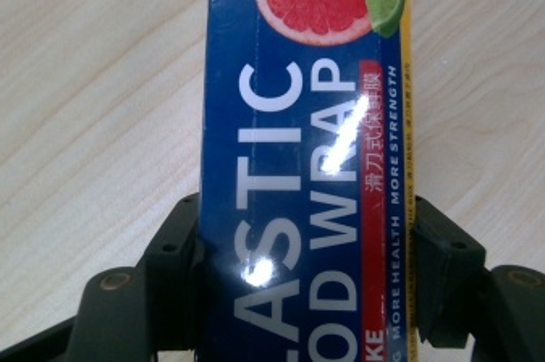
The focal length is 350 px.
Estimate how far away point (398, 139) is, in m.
0.078
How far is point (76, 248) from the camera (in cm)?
13.8
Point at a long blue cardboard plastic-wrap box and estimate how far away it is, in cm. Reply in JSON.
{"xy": [303, 162], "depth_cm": 7.8}
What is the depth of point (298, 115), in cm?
7.9
